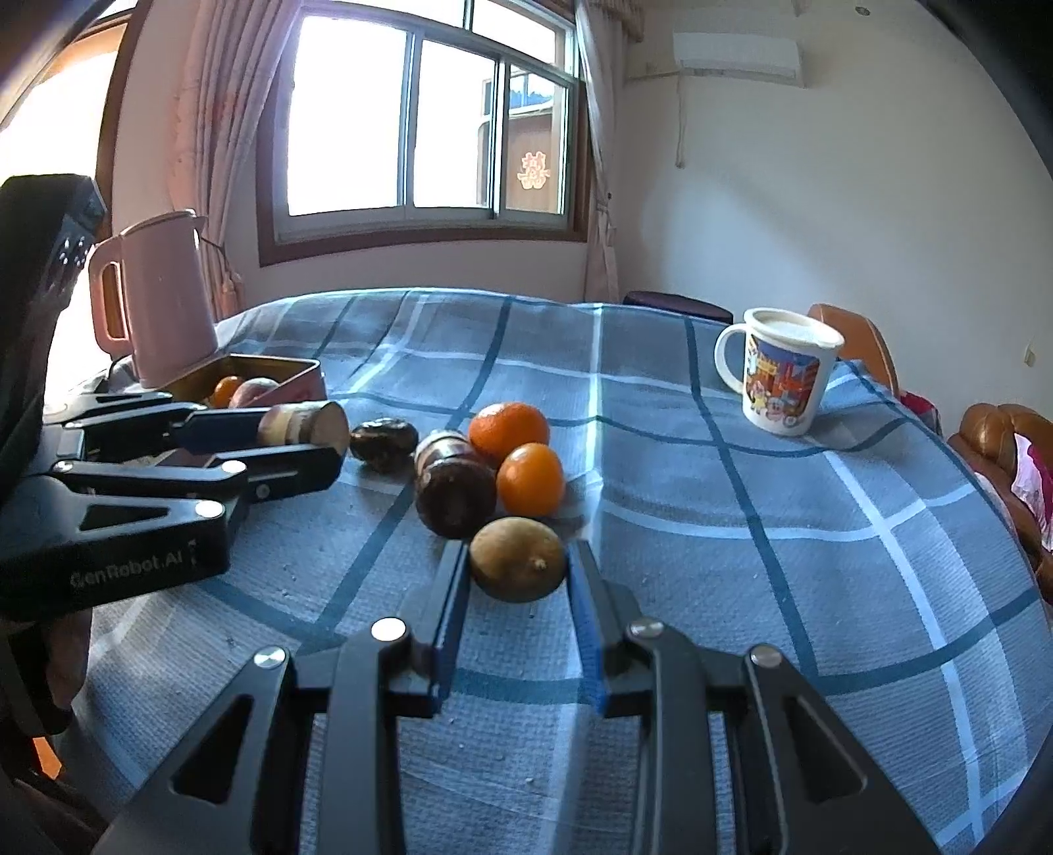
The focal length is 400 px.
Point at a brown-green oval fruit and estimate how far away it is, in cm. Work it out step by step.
Location: (517, 556)
Edge pixels: (513, 517), (522, 602)
Span in pixels = sqrt((522 - 513)^2 + (602 - 517)^2) = 85 px
Real span: about 2.5 cm
Distance = focal length * real span / span in pixels = 400 * 2.5 / 85 = 11.8 cm
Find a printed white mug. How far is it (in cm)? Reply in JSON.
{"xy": [791, 351], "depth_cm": 26.2}
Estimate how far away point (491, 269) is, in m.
1.76
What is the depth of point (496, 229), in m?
1.69
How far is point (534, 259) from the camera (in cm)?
196.6
